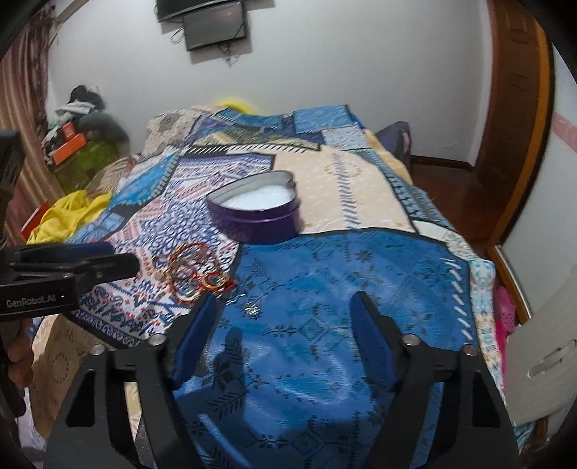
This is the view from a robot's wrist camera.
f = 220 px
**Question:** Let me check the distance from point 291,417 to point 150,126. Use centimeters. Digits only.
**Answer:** 86.5

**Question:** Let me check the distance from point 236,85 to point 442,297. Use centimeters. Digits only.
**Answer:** 153.2

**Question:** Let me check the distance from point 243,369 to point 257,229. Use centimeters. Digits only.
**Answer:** 11.3

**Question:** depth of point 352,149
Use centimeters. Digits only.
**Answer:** 55.0

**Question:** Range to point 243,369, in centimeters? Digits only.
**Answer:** 11.5

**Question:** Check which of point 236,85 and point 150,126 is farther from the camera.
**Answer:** point 236,85

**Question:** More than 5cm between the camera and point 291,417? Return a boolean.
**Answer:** True

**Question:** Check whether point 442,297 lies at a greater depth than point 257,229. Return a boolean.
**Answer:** False

